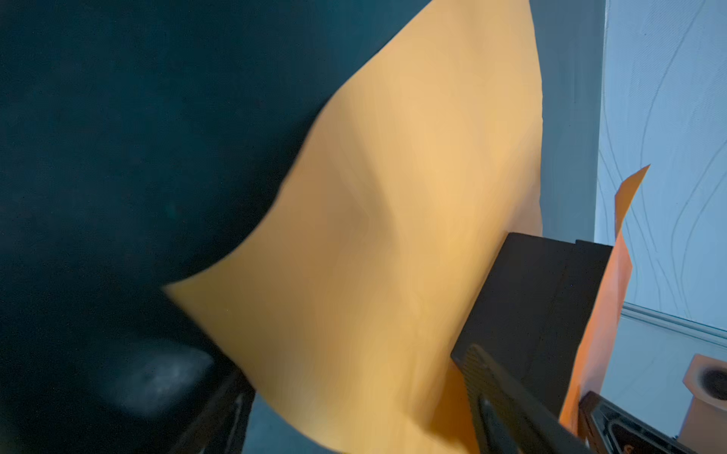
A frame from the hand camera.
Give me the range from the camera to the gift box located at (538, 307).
The camera is 197 mm from the gift box located at (538, 307).

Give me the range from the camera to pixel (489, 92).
The camera is 168 mm from pixel (489, 92).

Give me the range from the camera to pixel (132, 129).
The camera is 65 mm from pixel (132, 129).

